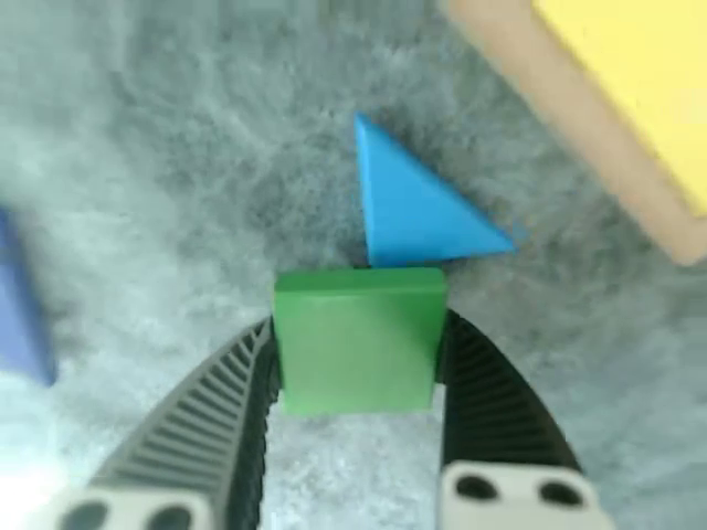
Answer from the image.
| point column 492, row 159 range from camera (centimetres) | 11.6 |
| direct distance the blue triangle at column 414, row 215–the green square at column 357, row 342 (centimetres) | 3.2 |
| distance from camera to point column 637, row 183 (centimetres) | 11.3 |
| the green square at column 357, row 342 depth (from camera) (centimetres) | 11.5 |
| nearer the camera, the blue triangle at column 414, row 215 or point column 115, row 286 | blue triangle at column 414, row 215 |
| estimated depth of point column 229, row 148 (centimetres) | 11.3 |
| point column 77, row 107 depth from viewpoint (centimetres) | 10.8 |
